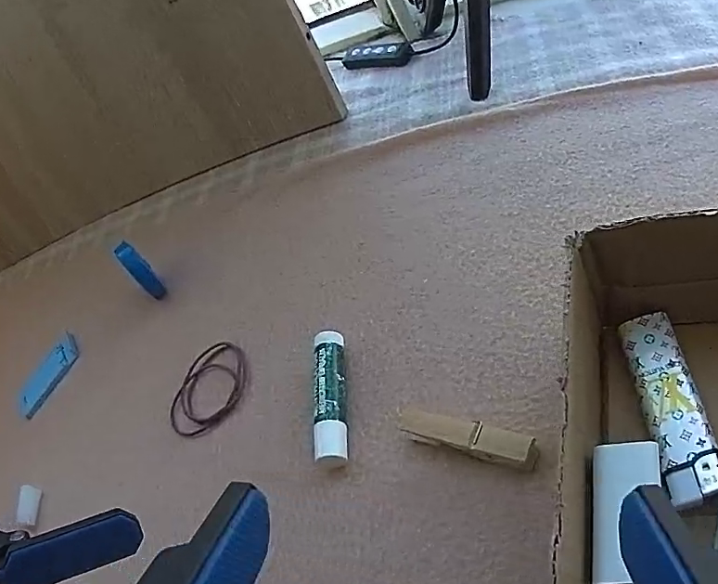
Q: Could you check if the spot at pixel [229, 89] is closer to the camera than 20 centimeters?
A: No.
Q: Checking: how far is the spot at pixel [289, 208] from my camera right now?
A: 40.4 centimeters.
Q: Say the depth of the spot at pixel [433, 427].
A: 23.9 centimeters.
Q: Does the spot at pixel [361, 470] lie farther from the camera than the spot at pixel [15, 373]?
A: No.
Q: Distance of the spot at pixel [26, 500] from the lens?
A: 35.0 centimeters.
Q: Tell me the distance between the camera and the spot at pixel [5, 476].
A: 40.1 centimeters.
